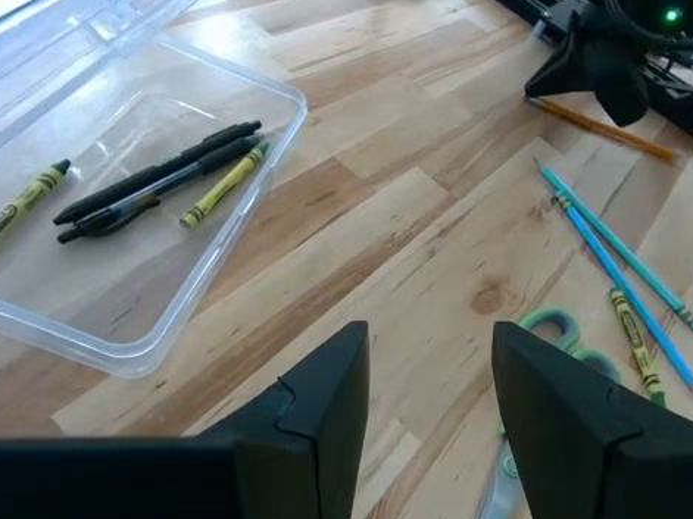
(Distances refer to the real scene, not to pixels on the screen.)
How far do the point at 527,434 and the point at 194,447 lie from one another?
2.60 inches

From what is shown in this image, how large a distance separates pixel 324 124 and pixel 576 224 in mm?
218

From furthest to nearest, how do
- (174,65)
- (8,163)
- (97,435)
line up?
1. (174,65)
2. (8,163)
3. (97,435)

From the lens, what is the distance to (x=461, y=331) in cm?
29.2

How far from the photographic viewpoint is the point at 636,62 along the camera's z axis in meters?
0.37

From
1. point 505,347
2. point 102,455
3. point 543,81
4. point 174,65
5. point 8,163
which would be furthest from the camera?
point 543,81

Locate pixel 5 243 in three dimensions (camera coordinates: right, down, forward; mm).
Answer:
(-175, -8, 262)

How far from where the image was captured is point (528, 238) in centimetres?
35.4

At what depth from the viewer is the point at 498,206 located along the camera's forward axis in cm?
36.8

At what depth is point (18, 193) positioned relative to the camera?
11.05 inches

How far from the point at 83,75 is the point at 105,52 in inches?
1.23

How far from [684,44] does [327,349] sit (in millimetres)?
391

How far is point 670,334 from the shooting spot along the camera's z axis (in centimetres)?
33.0

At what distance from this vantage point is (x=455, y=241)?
336mm

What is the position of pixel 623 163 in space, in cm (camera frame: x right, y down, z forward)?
(27.4, -9.5, 44.7)

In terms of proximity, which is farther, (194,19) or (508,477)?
(194,19)

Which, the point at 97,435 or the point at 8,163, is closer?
the point at 97,435

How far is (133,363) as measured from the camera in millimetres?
240

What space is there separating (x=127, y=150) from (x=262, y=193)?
3.43 inches

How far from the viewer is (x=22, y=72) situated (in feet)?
1.09

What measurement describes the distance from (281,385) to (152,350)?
0.632 feet

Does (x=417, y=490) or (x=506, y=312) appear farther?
(x=506, y=312)

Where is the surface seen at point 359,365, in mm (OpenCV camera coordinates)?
(3, 20, 89)
